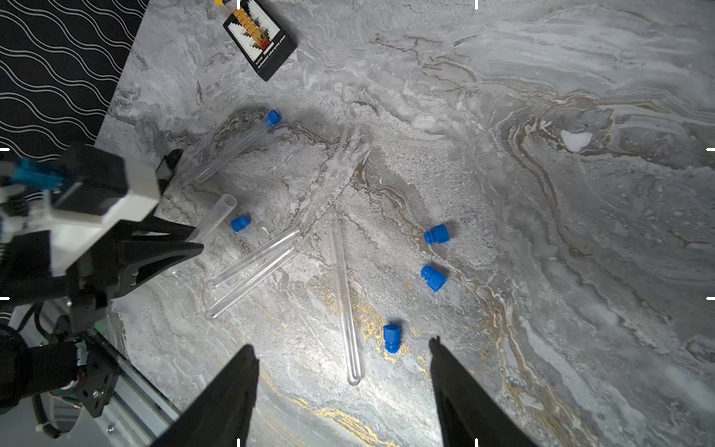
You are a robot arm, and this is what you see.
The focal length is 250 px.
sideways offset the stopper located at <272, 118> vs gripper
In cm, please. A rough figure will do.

Left by 11 centimeters.

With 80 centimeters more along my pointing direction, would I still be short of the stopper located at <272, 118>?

No.

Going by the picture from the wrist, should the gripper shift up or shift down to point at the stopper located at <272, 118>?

Up.

